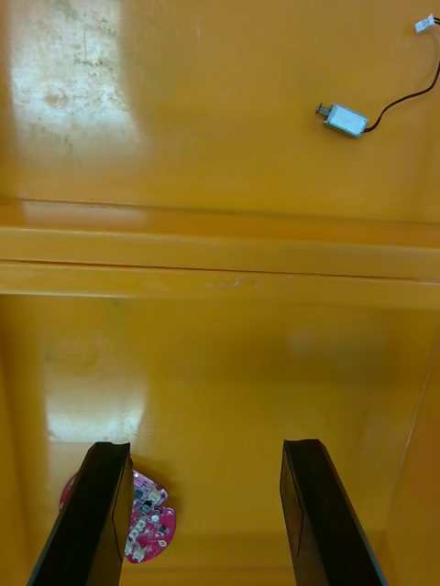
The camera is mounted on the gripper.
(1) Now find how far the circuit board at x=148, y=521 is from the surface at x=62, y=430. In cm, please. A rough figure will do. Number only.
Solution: 10
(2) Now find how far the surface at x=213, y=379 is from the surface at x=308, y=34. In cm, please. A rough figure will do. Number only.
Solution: 22
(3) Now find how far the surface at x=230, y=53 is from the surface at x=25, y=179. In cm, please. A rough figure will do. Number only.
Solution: 14
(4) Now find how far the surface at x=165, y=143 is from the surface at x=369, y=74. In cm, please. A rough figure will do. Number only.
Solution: 12
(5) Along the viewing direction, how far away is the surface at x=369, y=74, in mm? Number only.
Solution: 200
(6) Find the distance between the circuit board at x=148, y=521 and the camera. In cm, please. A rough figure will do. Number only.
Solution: 27
